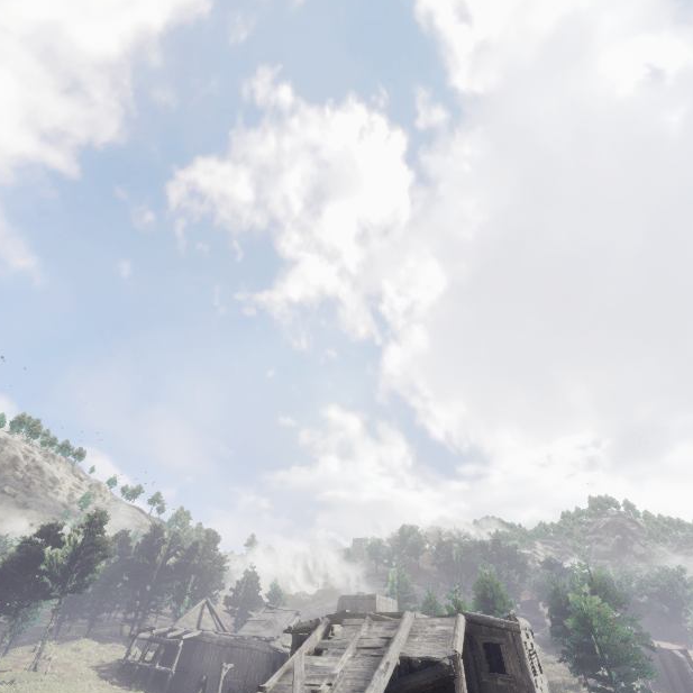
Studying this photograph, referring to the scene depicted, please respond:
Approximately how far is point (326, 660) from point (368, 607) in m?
22.9

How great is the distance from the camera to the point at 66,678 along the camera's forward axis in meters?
32.5

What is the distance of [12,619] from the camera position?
34359 millimetres

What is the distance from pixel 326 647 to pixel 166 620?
281 ft

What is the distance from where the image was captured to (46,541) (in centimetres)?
3850

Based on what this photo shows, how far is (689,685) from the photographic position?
128 ft

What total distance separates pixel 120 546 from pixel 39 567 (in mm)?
43085

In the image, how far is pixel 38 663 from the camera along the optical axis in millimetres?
33770

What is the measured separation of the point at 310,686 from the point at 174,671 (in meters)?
35.6

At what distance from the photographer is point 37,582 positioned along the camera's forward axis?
120 ft

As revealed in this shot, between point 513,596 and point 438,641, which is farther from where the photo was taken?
point 513,596

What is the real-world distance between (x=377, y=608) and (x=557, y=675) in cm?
2997

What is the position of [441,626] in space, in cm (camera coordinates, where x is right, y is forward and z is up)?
(423, 1585, -1248)

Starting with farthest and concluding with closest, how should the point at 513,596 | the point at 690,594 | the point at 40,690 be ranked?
the point at 513,596 > the point at 690,594 > the point at 40,690

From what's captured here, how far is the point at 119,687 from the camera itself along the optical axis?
110ft

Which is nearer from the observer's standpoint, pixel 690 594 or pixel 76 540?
pixel 76 540

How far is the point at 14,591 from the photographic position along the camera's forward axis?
121 ft

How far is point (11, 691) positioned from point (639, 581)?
90450 millimetres

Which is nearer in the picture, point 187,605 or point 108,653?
point 108,653

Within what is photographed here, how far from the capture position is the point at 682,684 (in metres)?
39.7

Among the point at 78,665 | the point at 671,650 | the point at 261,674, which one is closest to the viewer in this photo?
the point at 261,674

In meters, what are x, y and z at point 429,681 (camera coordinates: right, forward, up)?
(3.17, 13.65, -12.87)

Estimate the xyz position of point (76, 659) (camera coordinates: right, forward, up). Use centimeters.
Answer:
(-2871, 3790, -3350)
